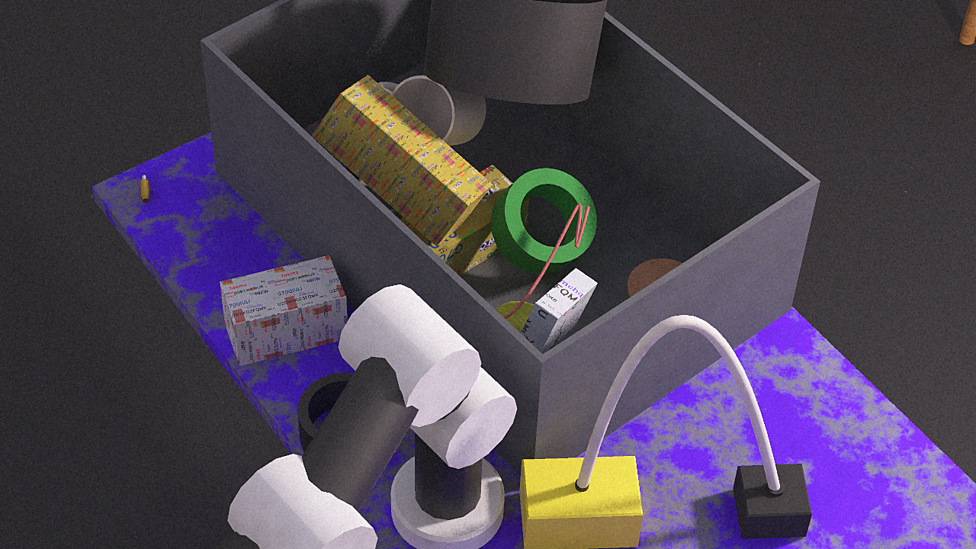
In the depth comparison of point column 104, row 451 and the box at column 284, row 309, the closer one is the box at column 284, row 309.
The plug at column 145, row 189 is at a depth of 2.3 m.
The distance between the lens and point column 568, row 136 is 2.4 m.
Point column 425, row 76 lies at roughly 2.2 m from the camera.
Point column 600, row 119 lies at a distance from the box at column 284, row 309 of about 0.5 m.
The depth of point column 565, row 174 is 2.2 m.
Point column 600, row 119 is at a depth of 2.4 m.
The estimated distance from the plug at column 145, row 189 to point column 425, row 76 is 0.4 m.
